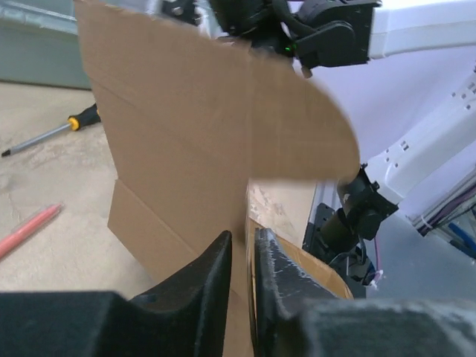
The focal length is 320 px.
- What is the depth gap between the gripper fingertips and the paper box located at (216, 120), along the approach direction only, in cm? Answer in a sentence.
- Only counting the approach direction, the paper box located at (216, 120) is forward of the fingertip plane by 2.8cm.
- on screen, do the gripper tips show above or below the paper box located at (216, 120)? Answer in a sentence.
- The gripper tips appear below the paper box located at (216, 120) in the photo.
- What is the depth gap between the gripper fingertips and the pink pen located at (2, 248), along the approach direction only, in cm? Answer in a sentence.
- Only counting the approach direction, the pink pen located at (2, 248) is forward of the fingertip plane by 6.7cm.
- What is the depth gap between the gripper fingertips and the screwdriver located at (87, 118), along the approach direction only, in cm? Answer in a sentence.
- Only counting the approach direction, the screwdriver located at (87, 118) is forward of the fingertip plane by 29.1cm.
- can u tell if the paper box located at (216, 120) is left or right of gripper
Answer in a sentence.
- To center on the paper box located at (216, 120), the arm must translate left.
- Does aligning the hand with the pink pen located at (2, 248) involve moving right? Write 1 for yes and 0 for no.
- 0
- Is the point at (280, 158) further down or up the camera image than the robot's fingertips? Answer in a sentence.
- In the camera image, the point at (280, 158) appears further up.
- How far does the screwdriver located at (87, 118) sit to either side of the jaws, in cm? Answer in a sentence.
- Measured left/right from the fingertips, the screwdriver located at (87, 118) sits 24.6cm left.
